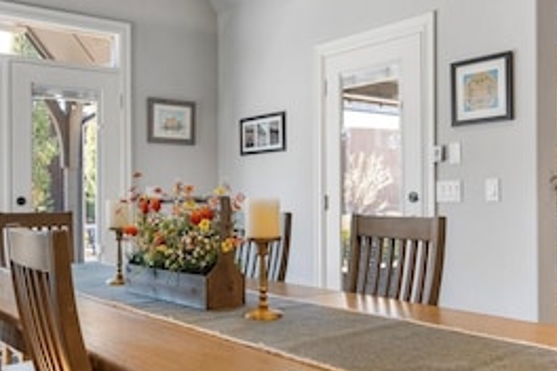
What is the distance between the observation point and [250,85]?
5022 millimetres

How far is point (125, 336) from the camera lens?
1507mm

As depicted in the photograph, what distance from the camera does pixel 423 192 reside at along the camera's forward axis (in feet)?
12.3

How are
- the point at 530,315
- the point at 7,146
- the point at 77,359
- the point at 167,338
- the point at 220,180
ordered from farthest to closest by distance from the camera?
the point at 220,180
the point at 7,146
the point at 530,315
the point at 167,338
the point at 77,359

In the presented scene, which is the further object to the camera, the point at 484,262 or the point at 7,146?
the point at 7,146

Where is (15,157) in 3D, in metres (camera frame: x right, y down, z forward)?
(-1.76, -0.19, 4.25)

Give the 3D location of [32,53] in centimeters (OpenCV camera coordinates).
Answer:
(-169, -90, 436)

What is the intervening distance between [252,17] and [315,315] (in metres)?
3.64

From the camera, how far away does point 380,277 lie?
7.60ft

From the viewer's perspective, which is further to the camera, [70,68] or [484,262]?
[70,68]

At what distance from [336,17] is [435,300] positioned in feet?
8.74

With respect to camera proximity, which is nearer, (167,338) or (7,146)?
(167,338)

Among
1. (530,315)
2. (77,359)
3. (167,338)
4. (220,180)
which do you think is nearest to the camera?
(77,359)

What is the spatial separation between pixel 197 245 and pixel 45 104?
292cm

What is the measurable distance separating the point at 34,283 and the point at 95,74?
3534mm

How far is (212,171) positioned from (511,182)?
2.59 metres

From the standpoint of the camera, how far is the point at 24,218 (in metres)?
2.77

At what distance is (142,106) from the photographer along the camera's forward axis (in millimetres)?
4850

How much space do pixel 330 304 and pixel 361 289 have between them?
0.41m

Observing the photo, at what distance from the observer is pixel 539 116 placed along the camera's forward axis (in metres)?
3.21

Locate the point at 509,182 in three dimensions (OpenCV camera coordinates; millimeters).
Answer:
(1161, -13, 3325)

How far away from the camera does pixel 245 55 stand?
5.06m

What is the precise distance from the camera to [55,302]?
1.23 meters
